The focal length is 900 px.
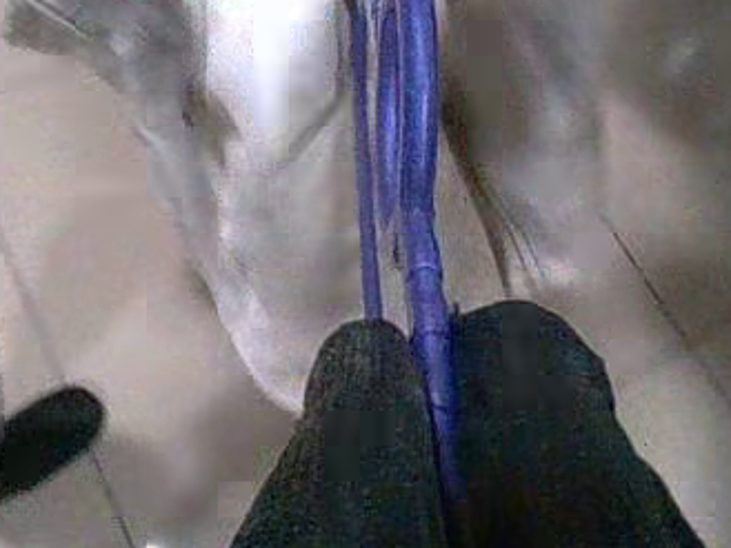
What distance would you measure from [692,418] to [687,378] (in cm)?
4.1

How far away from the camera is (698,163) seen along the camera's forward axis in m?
0.997

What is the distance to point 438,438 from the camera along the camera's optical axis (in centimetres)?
7.7

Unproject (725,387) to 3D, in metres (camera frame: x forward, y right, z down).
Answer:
(0.916, 0.368, 0.117)

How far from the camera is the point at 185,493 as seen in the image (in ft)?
2.596

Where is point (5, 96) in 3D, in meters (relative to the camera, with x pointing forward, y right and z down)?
(0.937, -0.383, -0.188)

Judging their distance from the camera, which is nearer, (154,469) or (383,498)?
(383,498)

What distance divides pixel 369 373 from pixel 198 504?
2.472ft

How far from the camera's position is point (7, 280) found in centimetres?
85.7

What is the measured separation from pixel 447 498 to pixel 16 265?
86.4cm

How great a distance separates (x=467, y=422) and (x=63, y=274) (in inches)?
33.15

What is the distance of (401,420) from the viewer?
0.237ft

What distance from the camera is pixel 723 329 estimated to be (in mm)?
935

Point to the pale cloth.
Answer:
(292, 5)

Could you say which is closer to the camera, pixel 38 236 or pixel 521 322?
pixel 521 322

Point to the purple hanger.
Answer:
(405, 69)

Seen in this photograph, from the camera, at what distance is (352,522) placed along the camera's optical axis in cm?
6.4

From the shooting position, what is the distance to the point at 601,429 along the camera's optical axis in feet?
0.235
